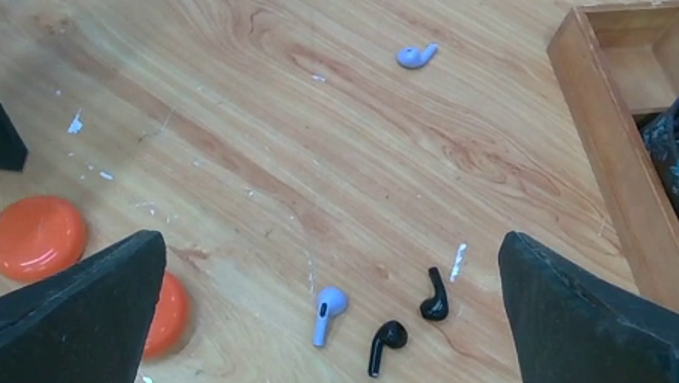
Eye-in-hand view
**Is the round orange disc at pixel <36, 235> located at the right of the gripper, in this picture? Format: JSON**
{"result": false}

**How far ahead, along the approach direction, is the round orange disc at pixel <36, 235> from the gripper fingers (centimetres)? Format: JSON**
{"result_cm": 9.4}

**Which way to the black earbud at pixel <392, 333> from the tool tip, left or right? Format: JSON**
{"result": "right"}

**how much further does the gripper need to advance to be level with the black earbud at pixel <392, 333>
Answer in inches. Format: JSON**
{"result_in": 2.3}

